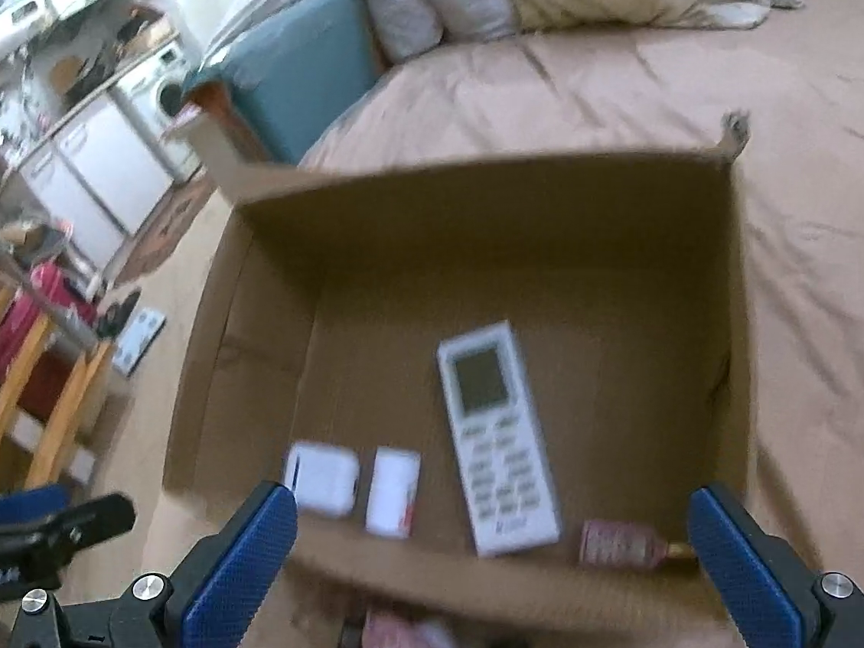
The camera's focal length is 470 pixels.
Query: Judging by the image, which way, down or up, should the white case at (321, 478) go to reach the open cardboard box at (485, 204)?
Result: up
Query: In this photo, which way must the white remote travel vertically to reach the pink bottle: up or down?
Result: down
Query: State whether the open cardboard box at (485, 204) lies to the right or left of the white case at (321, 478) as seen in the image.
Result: right
